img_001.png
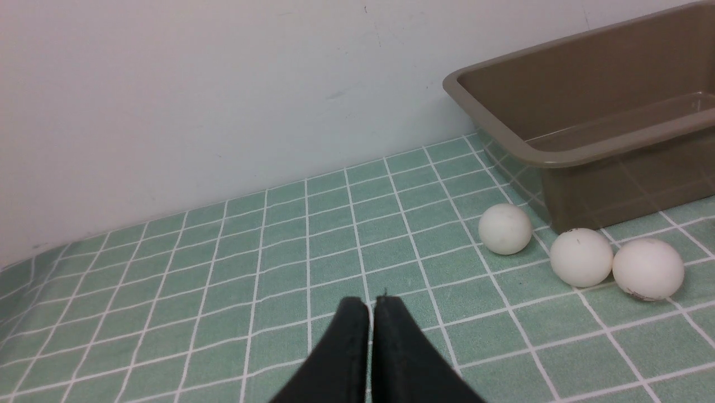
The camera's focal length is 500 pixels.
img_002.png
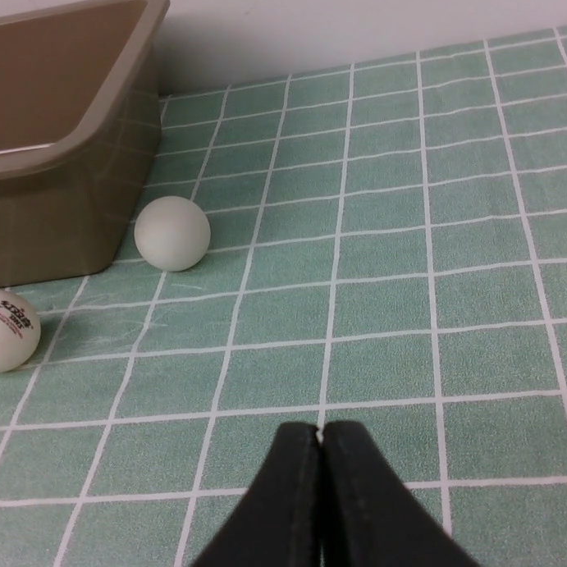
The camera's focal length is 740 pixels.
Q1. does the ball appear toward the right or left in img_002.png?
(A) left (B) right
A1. A

